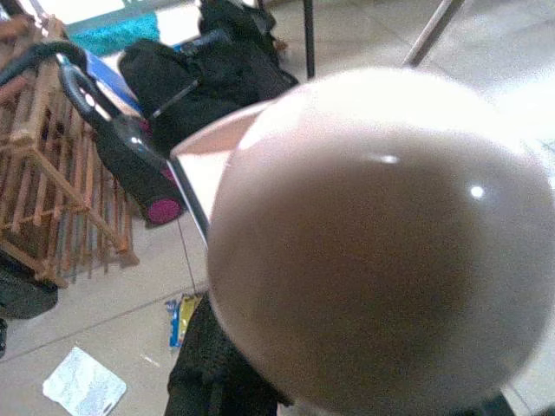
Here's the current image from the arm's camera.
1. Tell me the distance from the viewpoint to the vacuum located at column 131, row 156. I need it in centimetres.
It's about 85.6 cm away.
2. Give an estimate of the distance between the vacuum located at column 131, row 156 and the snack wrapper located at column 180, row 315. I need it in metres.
0.401 m or so.
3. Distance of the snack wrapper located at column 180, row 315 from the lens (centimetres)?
It's about 82.9 cm away.
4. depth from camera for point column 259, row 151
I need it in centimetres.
I'd say 6.3 cm.
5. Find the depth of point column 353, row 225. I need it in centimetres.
5.0 cm from the camera.
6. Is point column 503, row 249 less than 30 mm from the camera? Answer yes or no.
no
